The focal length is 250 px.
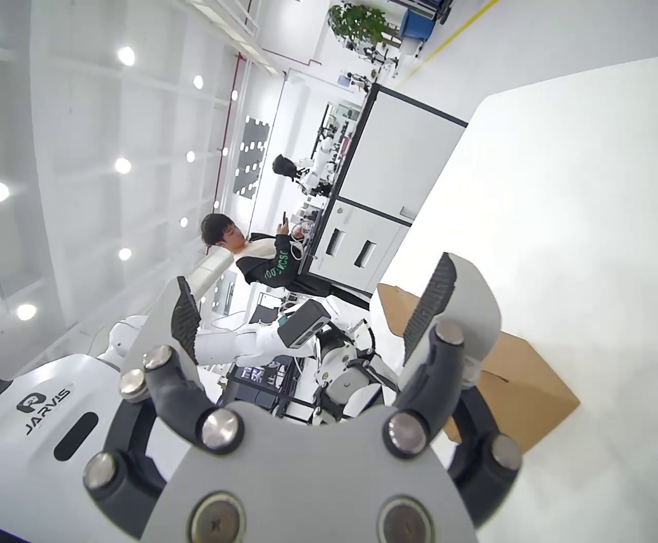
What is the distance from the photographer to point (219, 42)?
5119 millimetres

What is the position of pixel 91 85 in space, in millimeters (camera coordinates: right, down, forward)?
(-3213, -2488, 3272)

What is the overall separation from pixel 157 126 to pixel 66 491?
5822 mm

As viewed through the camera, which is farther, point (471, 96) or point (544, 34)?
point (471, 96)

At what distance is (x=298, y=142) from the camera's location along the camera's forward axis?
638.5cm

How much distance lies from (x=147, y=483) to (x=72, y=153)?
506.3 cm

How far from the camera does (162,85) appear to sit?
4.289 m

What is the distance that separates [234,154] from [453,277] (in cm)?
736.2

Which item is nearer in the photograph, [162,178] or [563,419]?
[563,419]

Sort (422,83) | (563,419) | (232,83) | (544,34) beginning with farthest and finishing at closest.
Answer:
(232,83) → (422,83) → (544,34) → (563,419)

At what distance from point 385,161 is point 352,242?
1.050ft

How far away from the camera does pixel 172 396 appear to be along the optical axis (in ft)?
0.212

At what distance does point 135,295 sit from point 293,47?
663.4 centimetres

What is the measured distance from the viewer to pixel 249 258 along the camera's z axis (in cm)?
137.2

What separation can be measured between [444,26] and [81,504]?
4.644 metres

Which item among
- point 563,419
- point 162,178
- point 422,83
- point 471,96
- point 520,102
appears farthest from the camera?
point 162,178

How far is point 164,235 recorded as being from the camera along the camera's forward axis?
5606 millimetres

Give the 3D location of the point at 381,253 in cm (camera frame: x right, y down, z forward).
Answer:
(25.1, -2.5, 96.6)

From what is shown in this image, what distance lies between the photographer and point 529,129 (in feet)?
1.105

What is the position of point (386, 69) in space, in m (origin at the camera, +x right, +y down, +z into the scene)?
(1.368, -3.733, 4.653)

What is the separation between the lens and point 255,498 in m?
0.045

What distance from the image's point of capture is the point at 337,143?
6.167 ft
